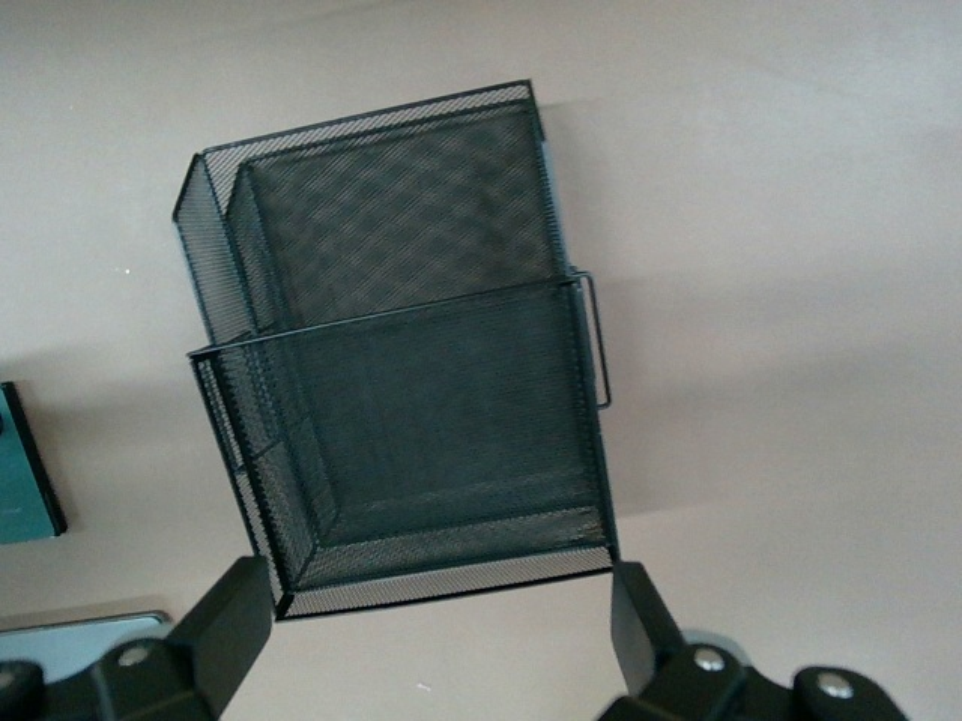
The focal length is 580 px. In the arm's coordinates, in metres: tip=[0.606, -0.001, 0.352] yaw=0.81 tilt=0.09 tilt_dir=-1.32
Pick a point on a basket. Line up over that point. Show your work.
Basket: at (405, 391)
Going straight down, the gripper lands at: (488, 352)
Gap right in the image ≈ -0.074 m
Gap up in the image ≈ -0.035 m
Image right, in the arm's axes = (cos(yaw), sin(yaw)) = (cos(0.81), sin(0.81)) = (0.689, 0.724)
Image up, in the arm's axes = (-sin(yaw), cos(yaw)) = (-0.724, 0.689)
Move = gap right × image right + gap up × image up = -0.074 × (0.689, 0.724) + (-0.035) × (-0.724, 0.689) = (-0.026, -0.078) m
Goal = tip + move = (0.606, -0.001) + (-0.026, -0.078) = (0.580, -0.079) m
Distance to move = √((-0.026)² + (-0.078)²) = 0.082 m
Lined up before the move (within 0.02 m)? 0.082 ≥ 0.02, so no
